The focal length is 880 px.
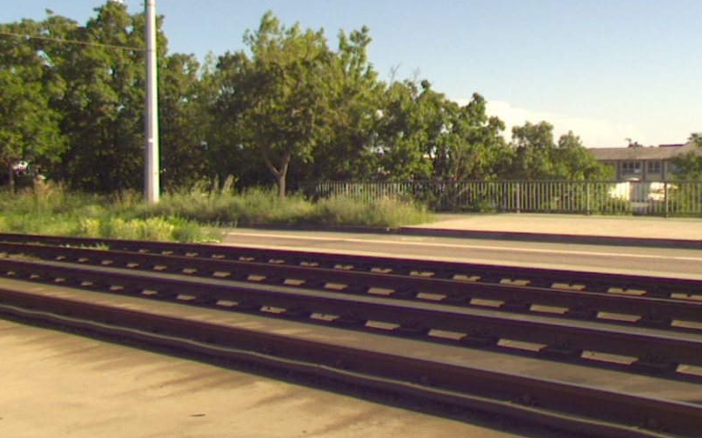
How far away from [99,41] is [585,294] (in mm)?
43591

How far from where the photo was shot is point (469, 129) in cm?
3638

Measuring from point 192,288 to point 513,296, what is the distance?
3.46 metres

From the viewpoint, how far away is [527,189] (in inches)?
1102

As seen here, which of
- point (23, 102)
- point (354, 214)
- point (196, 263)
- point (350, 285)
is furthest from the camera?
point (23, 102)

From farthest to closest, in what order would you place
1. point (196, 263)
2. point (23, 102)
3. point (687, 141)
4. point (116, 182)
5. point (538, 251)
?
1. point (687, 141)
2. point (116, 182)
3. point (23, 102)
4. point (538, 251)
5. point (196, 263)

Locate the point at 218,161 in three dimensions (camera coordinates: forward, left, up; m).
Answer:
(40.79, 6.05, 2.60)

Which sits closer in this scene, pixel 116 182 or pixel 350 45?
pixel 350 45

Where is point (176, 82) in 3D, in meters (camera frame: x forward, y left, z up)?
(43.45, 8.49, 6.54)

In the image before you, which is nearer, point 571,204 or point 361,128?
point 571,204

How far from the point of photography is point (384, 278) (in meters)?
11.3

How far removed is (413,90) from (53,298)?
24744 millimetres

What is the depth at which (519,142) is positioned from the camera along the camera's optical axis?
96.5ft

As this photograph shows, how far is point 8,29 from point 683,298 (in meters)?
43.7

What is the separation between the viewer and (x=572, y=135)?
93.1 ft

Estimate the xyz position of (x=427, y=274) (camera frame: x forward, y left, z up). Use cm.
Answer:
(1096, -96, -66)

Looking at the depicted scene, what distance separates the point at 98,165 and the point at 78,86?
439 centimetres

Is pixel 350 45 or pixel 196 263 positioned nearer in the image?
pixel 196 263

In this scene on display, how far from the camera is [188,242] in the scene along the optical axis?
1721cm

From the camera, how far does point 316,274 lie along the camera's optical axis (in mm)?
10228

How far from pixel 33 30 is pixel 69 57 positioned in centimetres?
319

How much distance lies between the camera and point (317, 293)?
9984 millimetres

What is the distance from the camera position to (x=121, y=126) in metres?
43.2
